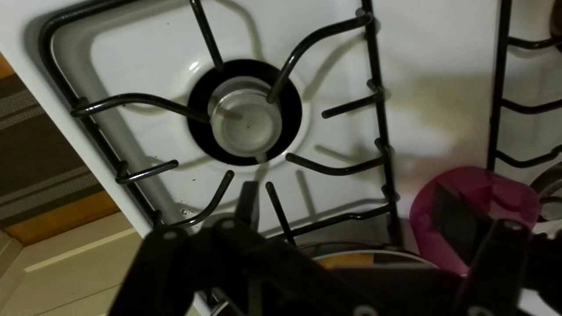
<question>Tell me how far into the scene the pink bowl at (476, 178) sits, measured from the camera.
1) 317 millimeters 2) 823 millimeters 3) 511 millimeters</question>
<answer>1) 317 millimeters</answer>
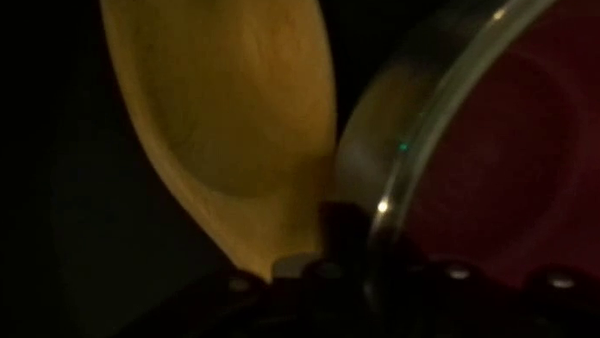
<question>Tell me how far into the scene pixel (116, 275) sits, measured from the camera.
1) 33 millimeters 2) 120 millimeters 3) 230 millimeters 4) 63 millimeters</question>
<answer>3) 230 millimeters</answer>
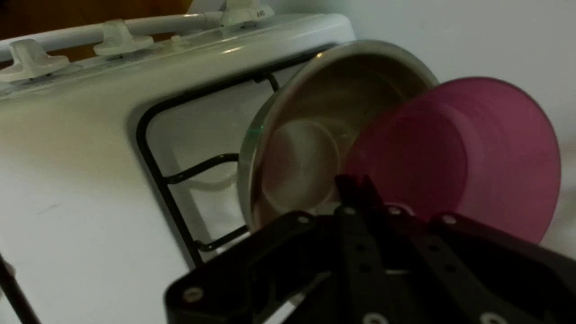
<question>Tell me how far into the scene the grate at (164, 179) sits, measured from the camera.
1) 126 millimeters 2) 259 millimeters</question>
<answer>2) 259 millimeters</answer>
